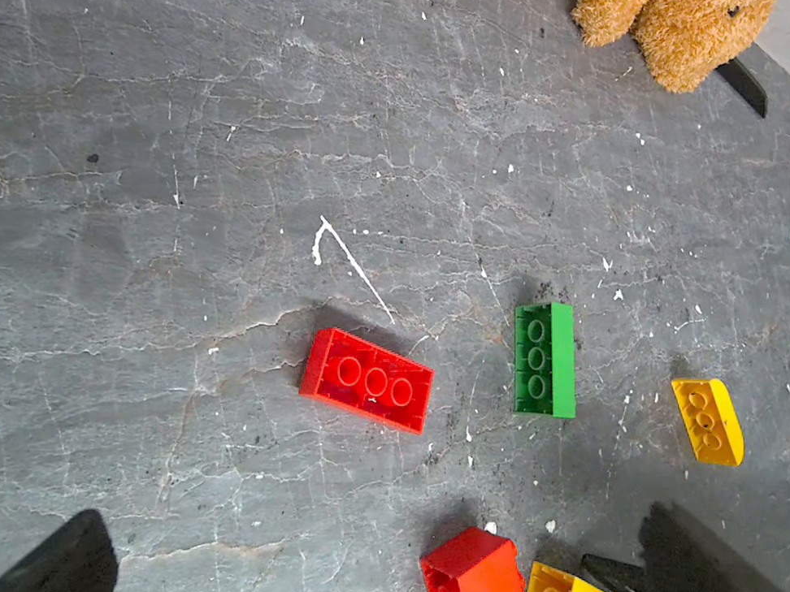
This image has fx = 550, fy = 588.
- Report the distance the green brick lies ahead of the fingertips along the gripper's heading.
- 20.7 cm forward.
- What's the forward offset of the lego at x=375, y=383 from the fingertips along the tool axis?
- Something like 15.2 cm.
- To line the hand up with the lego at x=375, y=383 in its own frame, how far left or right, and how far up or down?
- Move the gripper 0.3 cm left and 9.9 cm down.
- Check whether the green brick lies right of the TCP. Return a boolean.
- True
